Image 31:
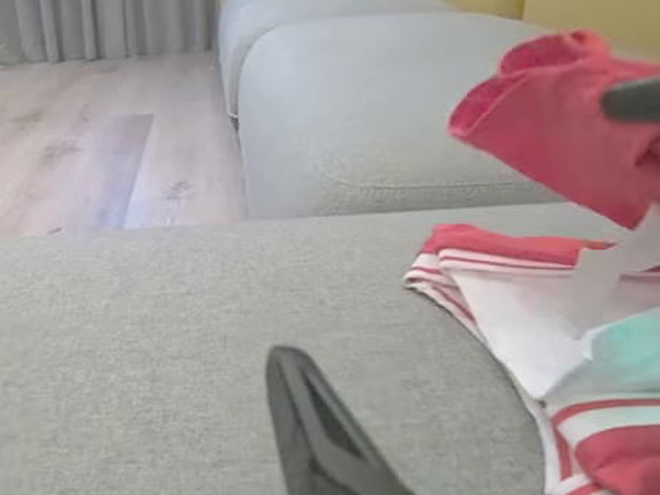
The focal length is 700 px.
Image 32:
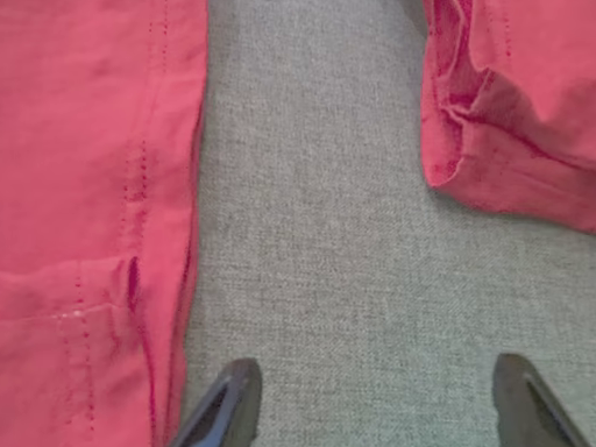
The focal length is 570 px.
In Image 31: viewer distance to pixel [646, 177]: 25.1 cm
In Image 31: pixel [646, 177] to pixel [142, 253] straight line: 25.8 cm
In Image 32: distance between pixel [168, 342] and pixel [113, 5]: 12.4 cm
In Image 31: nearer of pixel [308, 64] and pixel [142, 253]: Pixel [142, 253]
